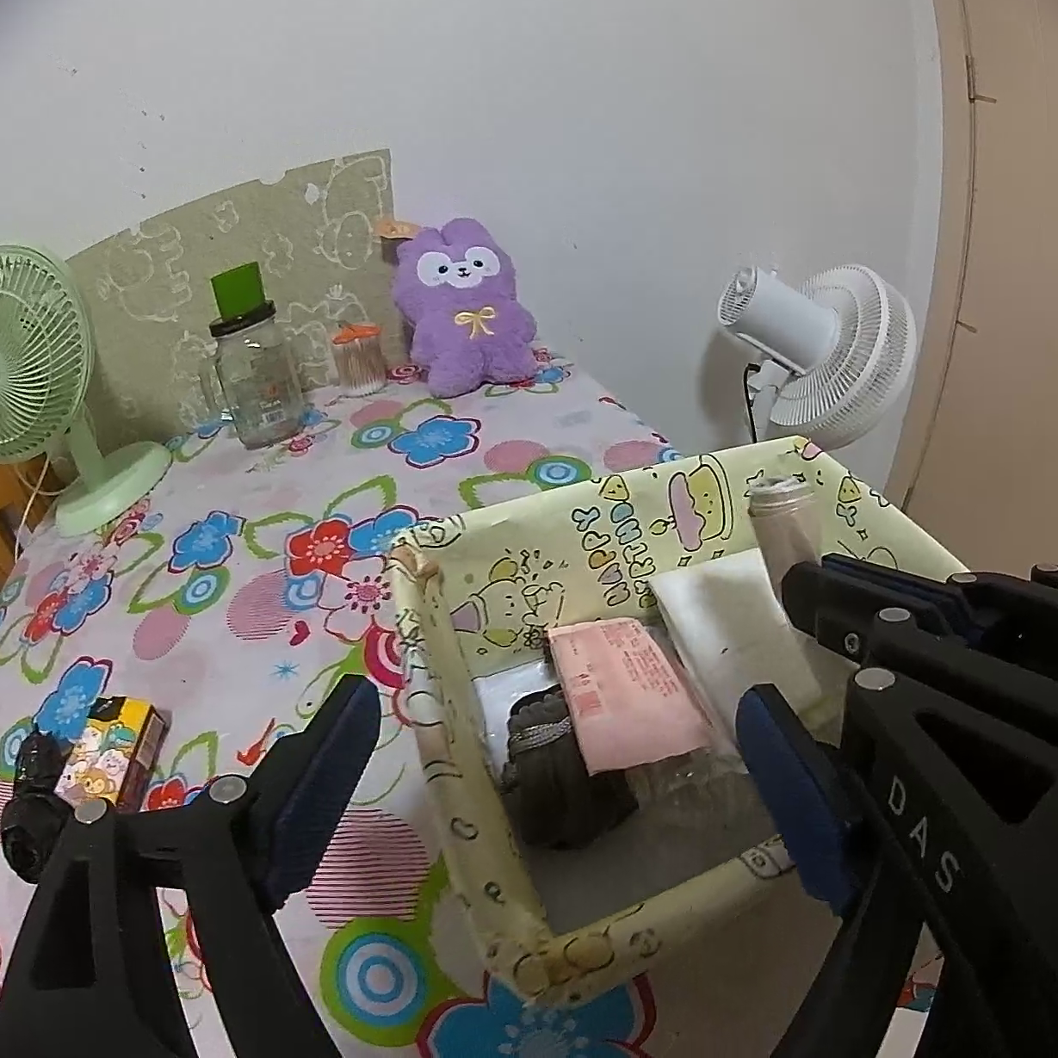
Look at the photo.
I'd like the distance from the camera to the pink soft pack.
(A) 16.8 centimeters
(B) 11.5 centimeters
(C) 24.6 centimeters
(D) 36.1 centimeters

(A) 16.8 centimeters

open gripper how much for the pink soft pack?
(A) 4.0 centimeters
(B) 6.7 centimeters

(A) 4.0 centimeters

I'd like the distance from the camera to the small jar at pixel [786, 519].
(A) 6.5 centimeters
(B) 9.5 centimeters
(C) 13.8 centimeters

(C) 13.8 centimeters

